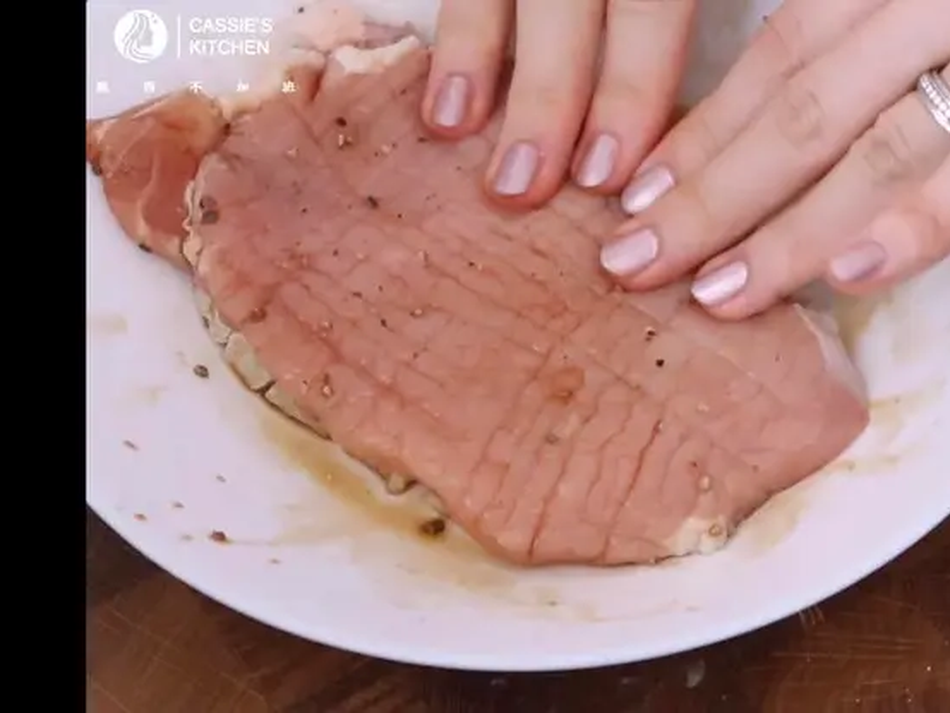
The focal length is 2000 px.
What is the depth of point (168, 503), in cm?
45.4
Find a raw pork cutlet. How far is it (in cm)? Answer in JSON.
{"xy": [467, 319], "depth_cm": 49.1}
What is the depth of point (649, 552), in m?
0.466
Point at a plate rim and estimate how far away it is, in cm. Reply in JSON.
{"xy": [681, 638], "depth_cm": 43.4}
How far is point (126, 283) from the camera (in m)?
0.495
